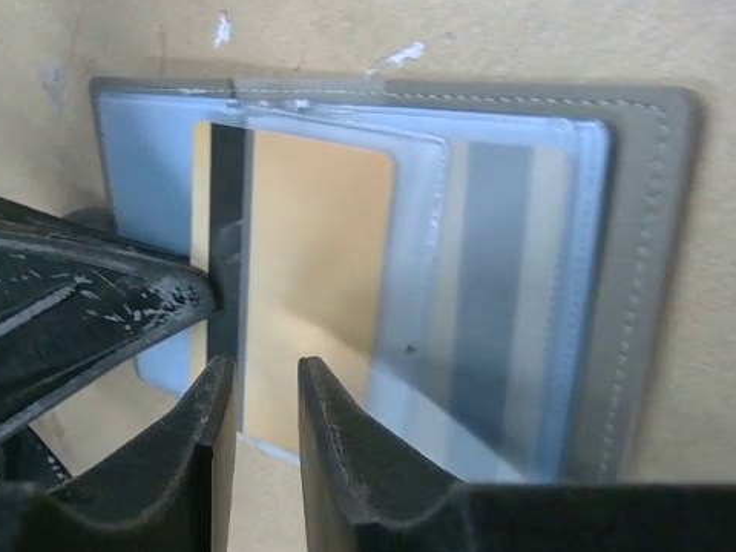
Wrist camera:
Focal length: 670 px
Depth of pixel [200, 16] from the viewer in cm?

17.1cm.

Next, the distance between pixel [627, 229] and pixel [17, 193]. In cm, please.

22.6cm.

Say the depth of pixel [491, 479]. In cm, please.

14.8cm.

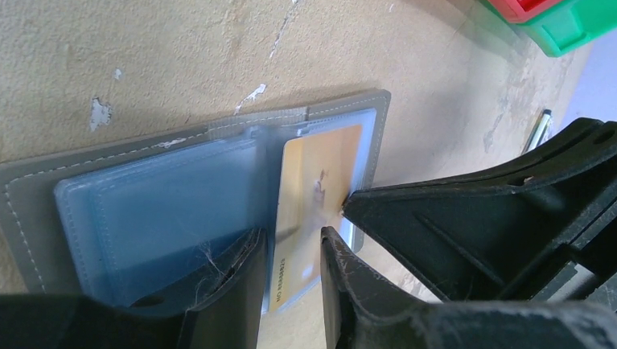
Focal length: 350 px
Depth of pixel [181, 304] from the viewer in cm?

6.9cm.

Next, the distance between pixel [95, 271] and pixel [144, 219]. In cm, please.

1.9cm.

Say the depth of pixel [95, 271]. In cm, please.

10.0cm.

